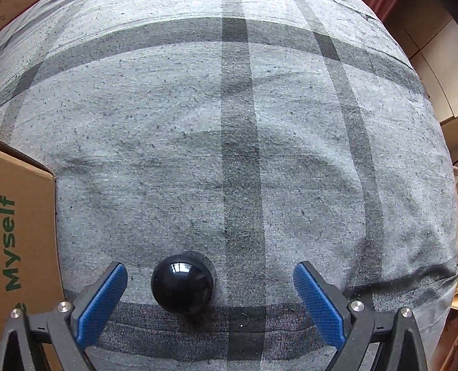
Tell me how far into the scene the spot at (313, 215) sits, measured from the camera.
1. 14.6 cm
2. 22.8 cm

1. 14.6 cm

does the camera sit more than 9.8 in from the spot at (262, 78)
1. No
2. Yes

1. No

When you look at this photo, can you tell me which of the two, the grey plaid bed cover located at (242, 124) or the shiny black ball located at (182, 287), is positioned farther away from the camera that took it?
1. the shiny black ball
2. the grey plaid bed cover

2. the grey plaid bed cover

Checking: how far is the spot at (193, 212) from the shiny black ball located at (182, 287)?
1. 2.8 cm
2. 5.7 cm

2. 5.7 cm

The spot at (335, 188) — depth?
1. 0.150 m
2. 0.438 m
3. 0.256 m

1. 0.150 m

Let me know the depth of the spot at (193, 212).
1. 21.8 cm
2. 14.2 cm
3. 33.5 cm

2. 14.2 cm

